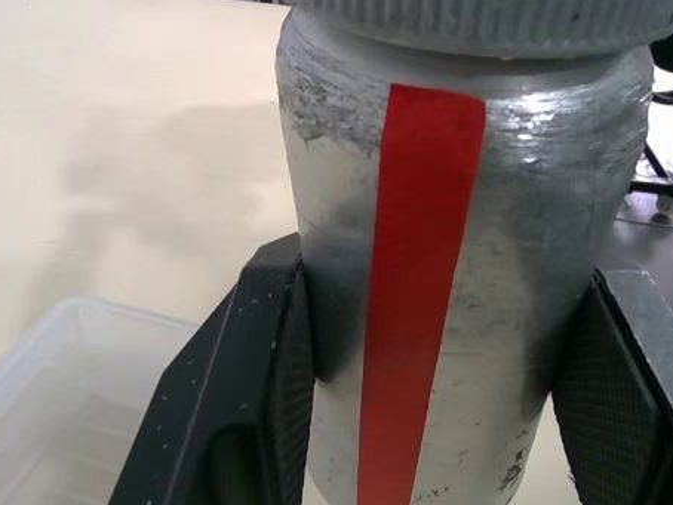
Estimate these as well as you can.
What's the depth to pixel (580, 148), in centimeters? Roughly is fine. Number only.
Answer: 6
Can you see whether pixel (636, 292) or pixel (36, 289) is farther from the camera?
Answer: pixel (36, 289)
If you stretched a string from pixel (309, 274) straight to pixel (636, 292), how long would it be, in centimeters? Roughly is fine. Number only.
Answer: 4
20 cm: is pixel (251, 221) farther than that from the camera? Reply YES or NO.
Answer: YES
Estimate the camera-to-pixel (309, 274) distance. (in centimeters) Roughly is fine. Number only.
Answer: 8
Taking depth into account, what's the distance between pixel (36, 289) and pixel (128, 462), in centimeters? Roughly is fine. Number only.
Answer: 27
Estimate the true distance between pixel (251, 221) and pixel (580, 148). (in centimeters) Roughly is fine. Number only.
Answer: 30
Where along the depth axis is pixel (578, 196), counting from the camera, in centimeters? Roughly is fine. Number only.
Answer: 6
